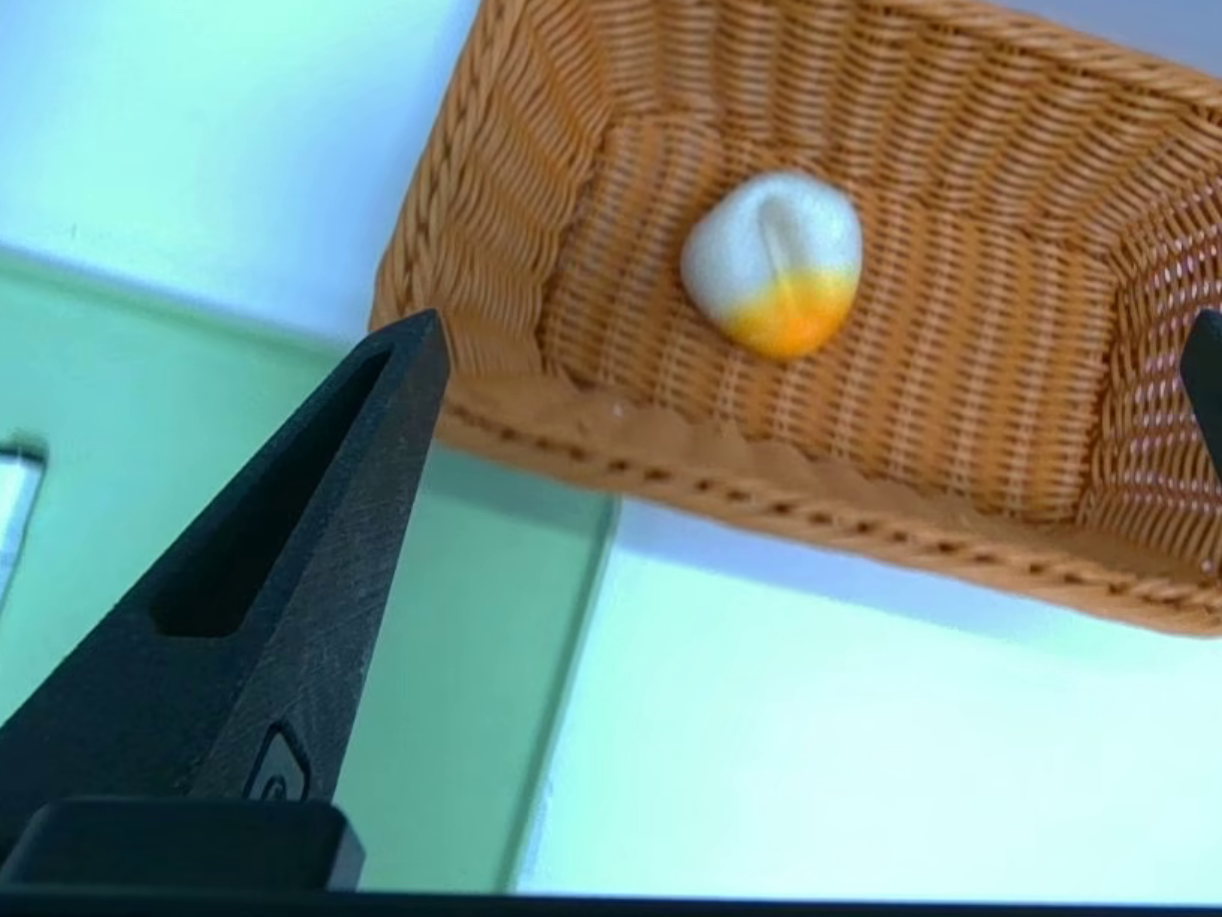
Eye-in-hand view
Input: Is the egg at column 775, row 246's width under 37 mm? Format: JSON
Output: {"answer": false}
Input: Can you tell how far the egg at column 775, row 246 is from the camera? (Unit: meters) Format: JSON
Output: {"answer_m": 0.345}
